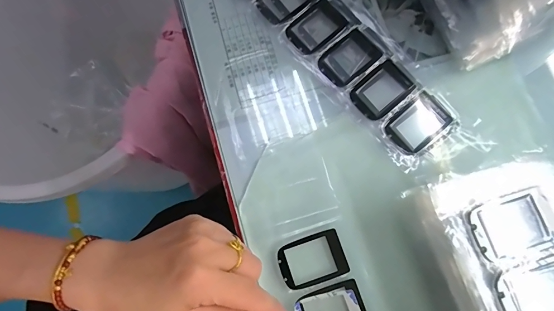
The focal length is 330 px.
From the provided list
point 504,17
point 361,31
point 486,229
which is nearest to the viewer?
point 486,229

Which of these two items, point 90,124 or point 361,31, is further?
point 90,124

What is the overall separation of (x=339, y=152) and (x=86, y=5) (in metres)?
0.787

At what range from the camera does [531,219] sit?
20.6 cm

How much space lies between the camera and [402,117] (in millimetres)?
284

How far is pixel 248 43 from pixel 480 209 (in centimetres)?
22.8

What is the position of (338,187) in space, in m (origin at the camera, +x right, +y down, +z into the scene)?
(0.050, 0.026, 0.274)

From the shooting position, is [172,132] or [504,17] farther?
[172,132]

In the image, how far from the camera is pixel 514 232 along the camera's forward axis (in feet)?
0.673

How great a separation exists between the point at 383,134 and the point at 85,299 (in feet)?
0.835

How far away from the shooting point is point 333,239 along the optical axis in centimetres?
26.6

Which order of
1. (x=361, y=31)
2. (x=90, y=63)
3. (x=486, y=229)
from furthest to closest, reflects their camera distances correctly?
(x=90, y=63)
(x=361, y=31)
(x=486, y=229)

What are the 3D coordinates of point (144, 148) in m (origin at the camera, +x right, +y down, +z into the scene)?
(-0.194, -0.010, 0.488)

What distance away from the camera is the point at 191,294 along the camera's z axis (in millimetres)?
204

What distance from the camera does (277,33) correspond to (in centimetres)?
30.5

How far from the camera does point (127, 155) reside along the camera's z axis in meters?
0.487

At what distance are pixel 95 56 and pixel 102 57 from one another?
0.018m

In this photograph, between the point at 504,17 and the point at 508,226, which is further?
the point at 504,17

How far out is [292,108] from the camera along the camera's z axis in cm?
29.3

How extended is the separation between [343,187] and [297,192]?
38 millimetres

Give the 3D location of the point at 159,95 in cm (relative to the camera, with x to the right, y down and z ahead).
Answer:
(-17.9, -9.2, 50.7)

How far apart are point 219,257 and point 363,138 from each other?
15.0 cm

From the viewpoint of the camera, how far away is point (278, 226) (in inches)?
10.66
